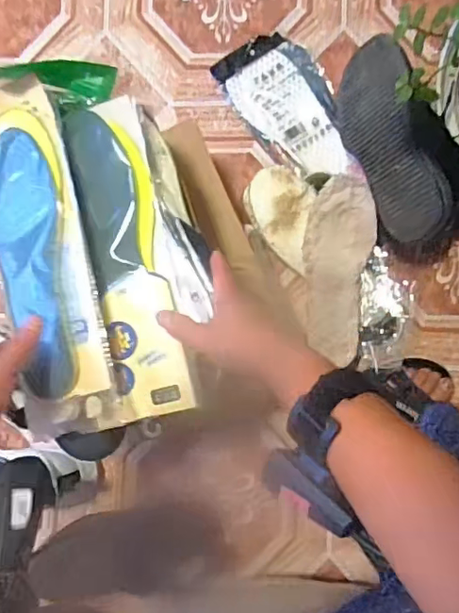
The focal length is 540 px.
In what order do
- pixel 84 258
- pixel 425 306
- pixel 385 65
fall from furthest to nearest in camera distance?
pixel 425 306 → pixel 385 65 → pixel 84 258

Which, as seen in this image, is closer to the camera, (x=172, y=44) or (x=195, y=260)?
(x=195, y=260)

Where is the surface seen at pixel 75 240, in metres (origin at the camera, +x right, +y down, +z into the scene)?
(-0.133, -0.056, 0.469)

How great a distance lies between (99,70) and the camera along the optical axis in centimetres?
48.9

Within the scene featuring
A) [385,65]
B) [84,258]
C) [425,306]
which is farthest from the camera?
[425,306]

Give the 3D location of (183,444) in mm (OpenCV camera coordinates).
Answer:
(-64, 191, 744)

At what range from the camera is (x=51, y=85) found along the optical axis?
19.12 inches

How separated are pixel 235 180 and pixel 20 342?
40.1 cm

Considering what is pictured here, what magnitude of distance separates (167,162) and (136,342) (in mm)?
171

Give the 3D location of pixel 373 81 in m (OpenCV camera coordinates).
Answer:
(0.176, -0.274, 0.682)

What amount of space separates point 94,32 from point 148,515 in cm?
67.1

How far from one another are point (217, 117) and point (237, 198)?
0.112m

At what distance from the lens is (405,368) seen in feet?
2.320

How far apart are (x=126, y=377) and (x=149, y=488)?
33.2 centimetres

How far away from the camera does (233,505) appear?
73.4cm

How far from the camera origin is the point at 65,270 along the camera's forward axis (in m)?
0.470

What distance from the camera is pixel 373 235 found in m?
0.690

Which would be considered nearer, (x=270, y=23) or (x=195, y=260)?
(x=195, y=260)

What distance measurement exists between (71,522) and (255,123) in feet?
1.952

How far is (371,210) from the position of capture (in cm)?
68.8

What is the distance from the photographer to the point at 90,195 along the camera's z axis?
49.3 cm

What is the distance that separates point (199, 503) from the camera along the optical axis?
74.3cm
